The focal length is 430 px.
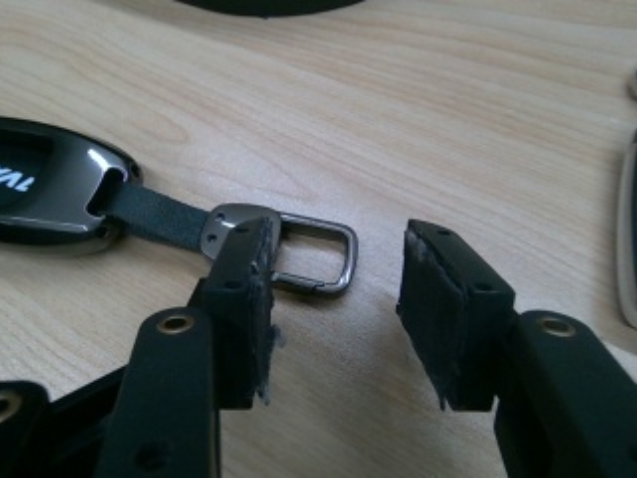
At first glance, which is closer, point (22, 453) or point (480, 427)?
point (22, 453)

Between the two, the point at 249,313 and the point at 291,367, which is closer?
the point at 249,313

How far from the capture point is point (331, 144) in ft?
0.467

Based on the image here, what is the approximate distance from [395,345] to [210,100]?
0.345 ft

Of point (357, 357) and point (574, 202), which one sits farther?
point (574, 202)

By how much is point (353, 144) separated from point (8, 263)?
0.364ft

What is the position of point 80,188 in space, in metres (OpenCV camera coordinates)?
(-0.067, -0.014, 0.119)

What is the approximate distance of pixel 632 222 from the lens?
0.115m

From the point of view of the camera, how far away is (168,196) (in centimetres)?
13.3

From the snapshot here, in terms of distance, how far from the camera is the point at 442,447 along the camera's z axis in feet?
0.325

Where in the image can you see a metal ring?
(309, 255)

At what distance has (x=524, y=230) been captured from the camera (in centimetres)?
12.6

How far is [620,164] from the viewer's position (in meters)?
0.137

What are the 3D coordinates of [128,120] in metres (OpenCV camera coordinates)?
(-0.067, -0.042, 0.149)

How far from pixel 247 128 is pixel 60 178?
0.195 ft

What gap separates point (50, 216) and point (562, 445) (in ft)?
0.408

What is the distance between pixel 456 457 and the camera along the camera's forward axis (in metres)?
0.098

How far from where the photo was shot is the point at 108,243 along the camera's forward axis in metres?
0.123
